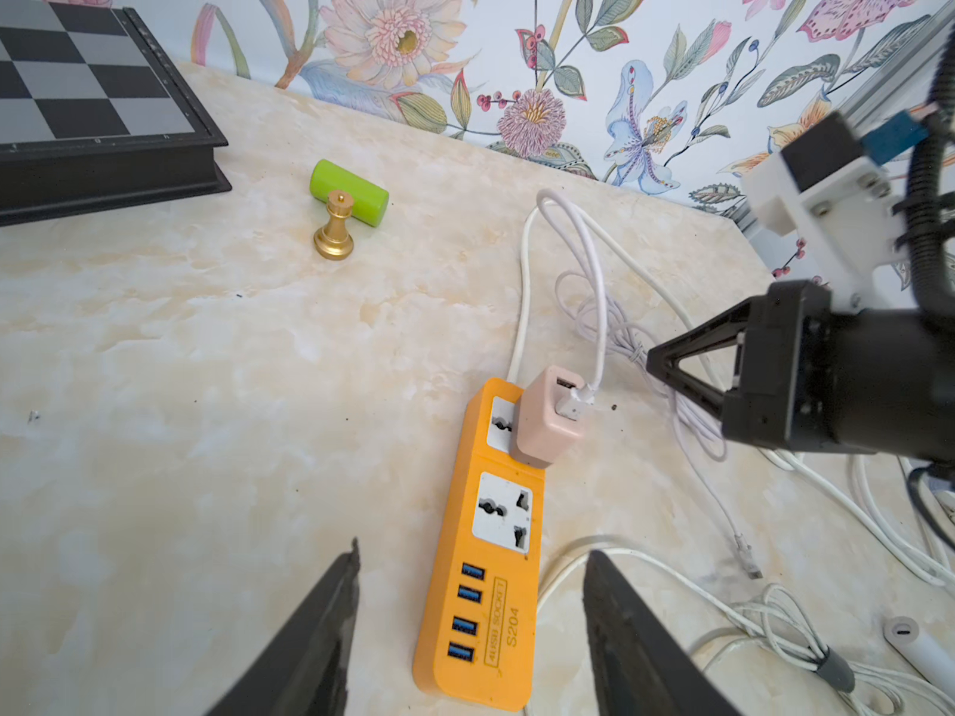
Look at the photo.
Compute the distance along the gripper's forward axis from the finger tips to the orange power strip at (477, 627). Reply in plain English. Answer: The orange power strip at (477, 627): 48 millimetres.
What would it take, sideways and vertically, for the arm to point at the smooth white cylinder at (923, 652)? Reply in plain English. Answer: Slide 342 millimetres right and 243 millimetres down.
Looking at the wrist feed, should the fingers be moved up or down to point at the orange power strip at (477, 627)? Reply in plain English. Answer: Needs to go down.
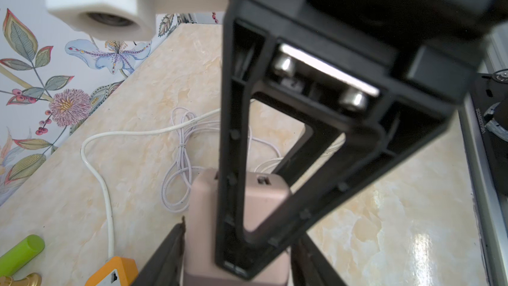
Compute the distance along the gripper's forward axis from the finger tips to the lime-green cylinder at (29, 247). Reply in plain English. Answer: The lime-green cylinder at (29, 247): 123 millimetres.
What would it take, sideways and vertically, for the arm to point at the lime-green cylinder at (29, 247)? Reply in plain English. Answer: Slide 309 millimetres left and 201 millimetres down.
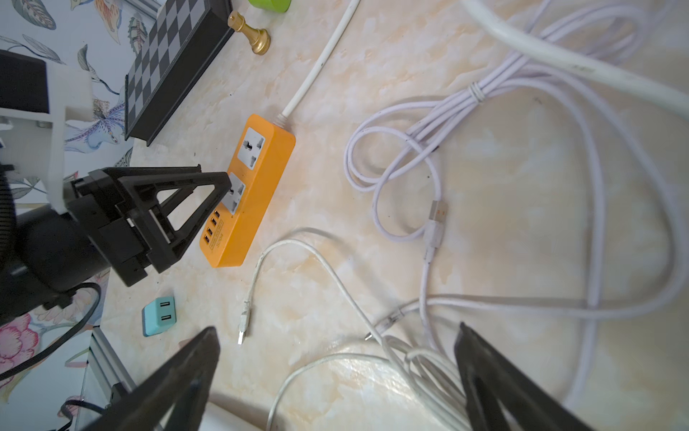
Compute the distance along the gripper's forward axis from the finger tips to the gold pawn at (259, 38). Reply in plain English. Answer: The gold pawn at (259, 38): 283 millimetres.
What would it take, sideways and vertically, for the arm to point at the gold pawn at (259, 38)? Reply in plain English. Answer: Slide 96 millimetres left and 128 millimetres up.
